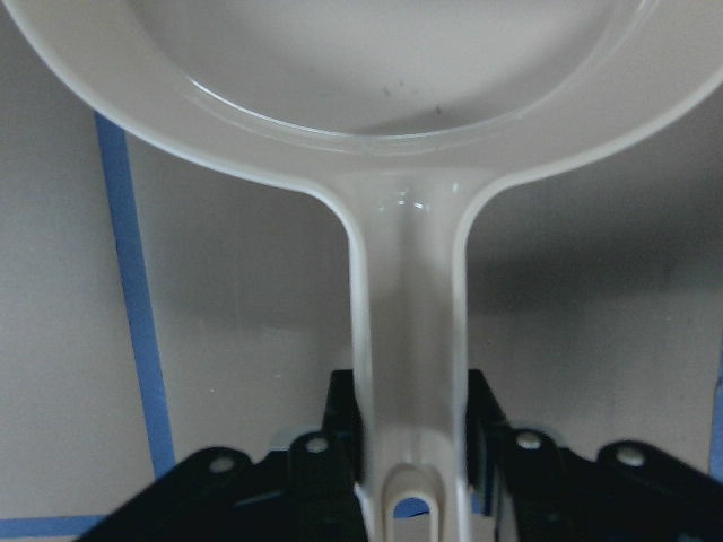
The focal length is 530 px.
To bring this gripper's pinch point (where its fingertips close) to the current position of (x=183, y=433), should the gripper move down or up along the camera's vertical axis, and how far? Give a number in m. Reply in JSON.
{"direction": "down", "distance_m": 0.030}

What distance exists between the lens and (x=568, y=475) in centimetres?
9.8

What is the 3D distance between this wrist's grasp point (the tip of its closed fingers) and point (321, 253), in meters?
0.071

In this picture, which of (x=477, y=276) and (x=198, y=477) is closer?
(x=198, y=477)

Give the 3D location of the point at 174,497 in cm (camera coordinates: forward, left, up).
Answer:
(9.3, 3.5, -4.0)

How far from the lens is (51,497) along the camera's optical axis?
0.225 metres

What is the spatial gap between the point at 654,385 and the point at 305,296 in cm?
14.9

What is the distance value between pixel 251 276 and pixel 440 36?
0.367 feet

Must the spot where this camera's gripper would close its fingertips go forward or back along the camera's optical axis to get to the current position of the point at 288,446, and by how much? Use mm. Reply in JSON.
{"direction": "back", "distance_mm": 50}

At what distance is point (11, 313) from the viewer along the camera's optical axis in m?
0.207

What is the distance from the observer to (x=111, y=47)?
158 mm

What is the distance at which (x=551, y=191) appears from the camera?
20.1 cm

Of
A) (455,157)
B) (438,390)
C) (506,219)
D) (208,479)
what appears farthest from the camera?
(506,219)

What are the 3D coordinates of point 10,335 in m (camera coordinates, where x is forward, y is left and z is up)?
(0.209, 0.143, -0.026)

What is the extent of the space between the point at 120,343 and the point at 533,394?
0.169m

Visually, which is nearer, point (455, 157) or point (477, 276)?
point (455, 157)

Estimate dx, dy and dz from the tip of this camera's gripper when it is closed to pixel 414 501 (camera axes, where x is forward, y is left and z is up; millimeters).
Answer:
(69, -7, -62)

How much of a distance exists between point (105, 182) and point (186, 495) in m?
0.143

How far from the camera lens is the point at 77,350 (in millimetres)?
211

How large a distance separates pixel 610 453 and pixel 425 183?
0.082 meters

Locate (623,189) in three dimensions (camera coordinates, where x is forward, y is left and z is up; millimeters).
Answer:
(201, -96, 31)

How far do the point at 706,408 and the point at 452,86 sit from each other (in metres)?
0.171

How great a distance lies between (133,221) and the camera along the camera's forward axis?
200 mm

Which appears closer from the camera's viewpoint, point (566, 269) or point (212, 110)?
point (212, 110)

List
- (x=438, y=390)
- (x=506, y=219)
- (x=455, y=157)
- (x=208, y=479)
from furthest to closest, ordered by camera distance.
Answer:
(x=506, y=219) → (x=455, y=157) → (x=438, y=390) → (x=208, y=479)

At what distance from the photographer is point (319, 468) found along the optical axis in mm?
102

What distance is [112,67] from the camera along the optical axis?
0.154 metres
